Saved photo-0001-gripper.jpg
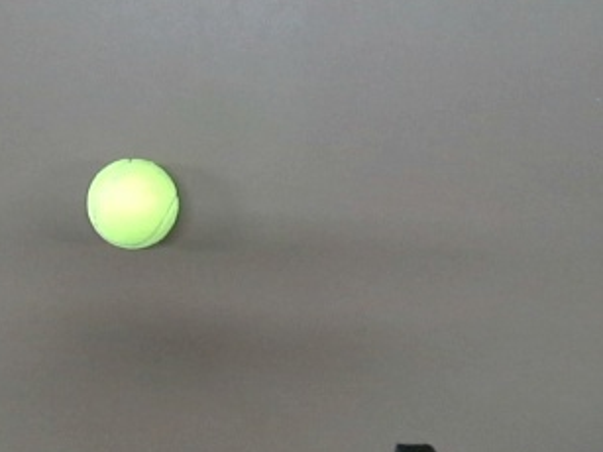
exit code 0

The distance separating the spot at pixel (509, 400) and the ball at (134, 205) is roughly 331 mm.
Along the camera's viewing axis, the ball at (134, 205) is 525 mm out.
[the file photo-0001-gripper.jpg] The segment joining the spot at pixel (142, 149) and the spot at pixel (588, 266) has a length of 350 mm.
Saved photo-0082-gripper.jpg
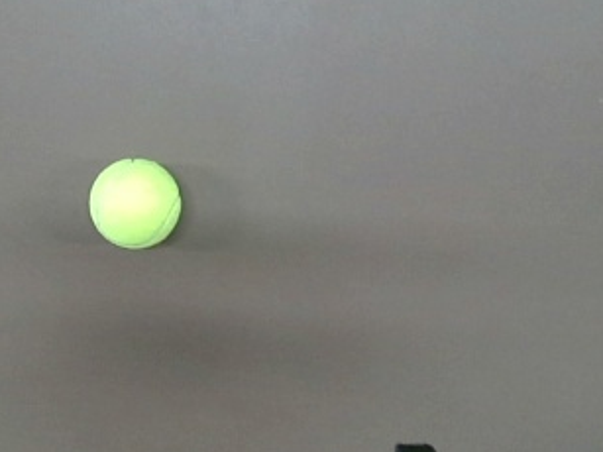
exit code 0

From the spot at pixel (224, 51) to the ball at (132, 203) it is 132 mm.
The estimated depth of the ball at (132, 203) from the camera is 524 mm.
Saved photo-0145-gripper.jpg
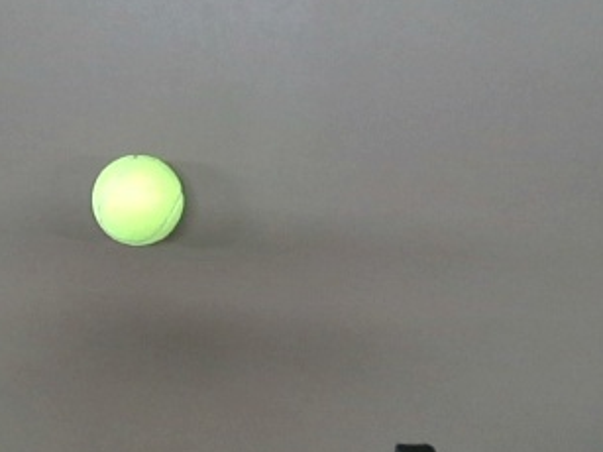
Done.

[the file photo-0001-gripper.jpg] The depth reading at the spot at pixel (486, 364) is 618 mm.
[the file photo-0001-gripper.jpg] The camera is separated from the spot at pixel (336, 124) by 572 mm.
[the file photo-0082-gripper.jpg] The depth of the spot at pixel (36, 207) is 567 mm.
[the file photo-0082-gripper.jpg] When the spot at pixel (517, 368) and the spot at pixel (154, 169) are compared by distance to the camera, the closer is the spot at pixel (154, 169).
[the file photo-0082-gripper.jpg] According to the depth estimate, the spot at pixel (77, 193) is 568 mm from the camera.
